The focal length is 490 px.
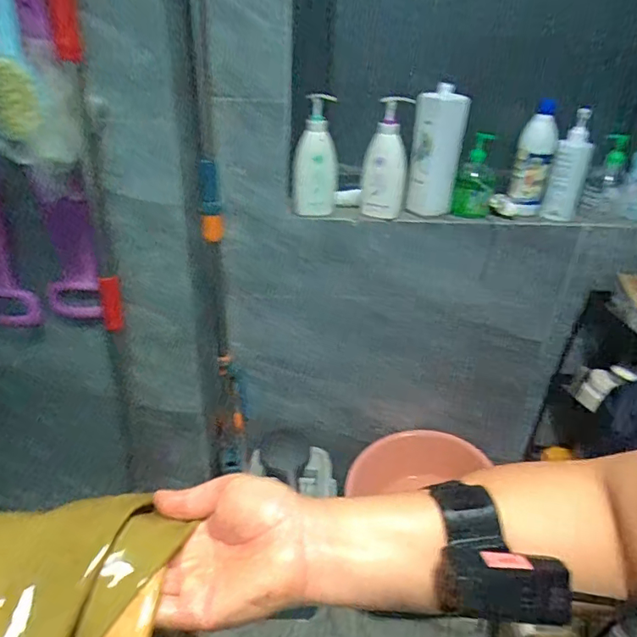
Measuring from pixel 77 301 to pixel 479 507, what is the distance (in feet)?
2.260

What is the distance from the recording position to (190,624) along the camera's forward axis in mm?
277

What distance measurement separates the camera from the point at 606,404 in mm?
984

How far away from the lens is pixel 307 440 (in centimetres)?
131.5

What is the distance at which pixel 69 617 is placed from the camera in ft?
0.856

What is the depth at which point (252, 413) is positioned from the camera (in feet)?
4.086

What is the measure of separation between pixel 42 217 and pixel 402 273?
67.7cm

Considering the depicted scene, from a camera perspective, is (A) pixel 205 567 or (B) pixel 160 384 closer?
(A) pixel 205 567

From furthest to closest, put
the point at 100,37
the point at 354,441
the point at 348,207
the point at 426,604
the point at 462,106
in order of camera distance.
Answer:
the point at 354,441, the point at 348,207, the point at 462,106, the point at 100,37, the point at 426,604

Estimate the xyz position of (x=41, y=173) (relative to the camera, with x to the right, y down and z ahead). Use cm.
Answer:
(-34.4, -18.0, 60.6)

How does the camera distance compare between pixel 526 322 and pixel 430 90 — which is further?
pixel 526 322

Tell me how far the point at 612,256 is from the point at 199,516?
42.31 inches

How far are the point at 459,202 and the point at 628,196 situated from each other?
0.360 meters

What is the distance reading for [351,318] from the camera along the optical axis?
44.50 inches

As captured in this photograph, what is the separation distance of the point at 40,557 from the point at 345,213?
83.4 cm

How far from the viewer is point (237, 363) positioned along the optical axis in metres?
1.188

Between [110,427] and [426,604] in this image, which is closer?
[426,604]

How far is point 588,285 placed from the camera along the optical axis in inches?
42.59

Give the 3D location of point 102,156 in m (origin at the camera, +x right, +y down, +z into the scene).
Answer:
(-0.291, -0.218, 0.656)

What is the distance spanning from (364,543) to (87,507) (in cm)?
17.2

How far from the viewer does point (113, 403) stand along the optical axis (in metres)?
0.891

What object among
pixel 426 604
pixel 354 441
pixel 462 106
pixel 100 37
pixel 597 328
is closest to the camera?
pixel 426 604

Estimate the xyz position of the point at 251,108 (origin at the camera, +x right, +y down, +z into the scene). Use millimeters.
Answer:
(-121, -376, 876)
